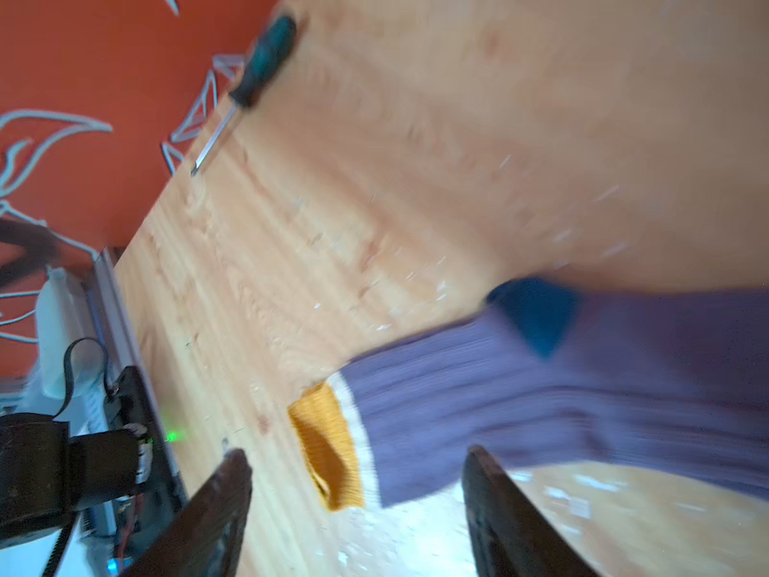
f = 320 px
Query: Which way, left or right, would the ribbed purple fabric sock at x=684, y=383 travel in the picture if someone kicked it straight away from the black-and-teal-handled screwdriver at x=274, y=44?
[A] right
[B] left
Result: A
Query: Sweeping across the image from its right edge, which of the ribbed purple fabric sock at x=684, y=383 or the black-and-teal-handled screwdriver at x=274, y=44 would the gripper draw level with first?
[A] the ribbed purple fabric sock
[B] the black-and-teal-handled screwdriver
Result: A
